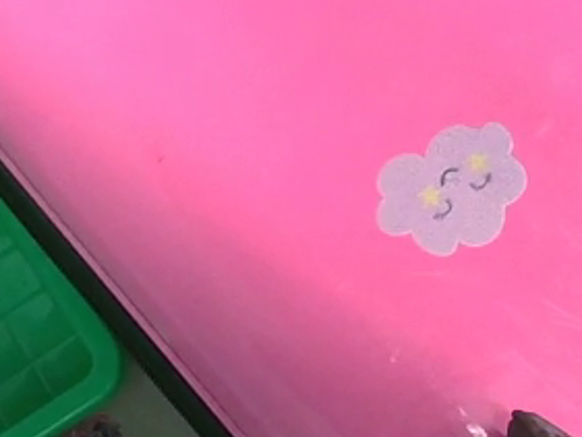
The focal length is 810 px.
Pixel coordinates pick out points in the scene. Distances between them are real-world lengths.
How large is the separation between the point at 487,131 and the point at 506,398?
0.177 feet

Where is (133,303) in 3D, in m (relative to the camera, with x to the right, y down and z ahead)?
(-0.037, 0.020, 0.189)

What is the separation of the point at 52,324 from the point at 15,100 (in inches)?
8.80

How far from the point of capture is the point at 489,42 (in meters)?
0.172

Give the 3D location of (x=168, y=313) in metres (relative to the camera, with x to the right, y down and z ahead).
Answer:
(-0.027, 0.021, 0.179)

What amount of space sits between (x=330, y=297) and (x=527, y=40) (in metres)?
0.067

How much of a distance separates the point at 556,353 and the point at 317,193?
0.056 metres

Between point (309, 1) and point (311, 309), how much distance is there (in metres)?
0.066

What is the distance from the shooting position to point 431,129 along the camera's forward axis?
16.7cm

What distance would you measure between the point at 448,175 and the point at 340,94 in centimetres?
2.8

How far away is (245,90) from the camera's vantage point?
17.4 centimetres

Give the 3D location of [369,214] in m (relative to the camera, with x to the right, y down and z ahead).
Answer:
(0.016, -0.001, 0.164)

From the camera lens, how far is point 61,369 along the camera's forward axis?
385mm

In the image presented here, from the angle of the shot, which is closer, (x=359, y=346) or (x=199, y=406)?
(x=359, y=346)

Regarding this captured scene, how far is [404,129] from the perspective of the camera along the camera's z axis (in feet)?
0.551

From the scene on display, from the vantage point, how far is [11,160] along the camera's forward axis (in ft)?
0.666

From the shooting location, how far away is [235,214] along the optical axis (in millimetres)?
169

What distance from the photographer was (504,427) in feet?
0.493

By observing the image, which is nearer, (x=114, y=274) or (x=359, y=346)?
(x=359, y=346)

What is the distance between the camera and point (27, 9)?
188mm
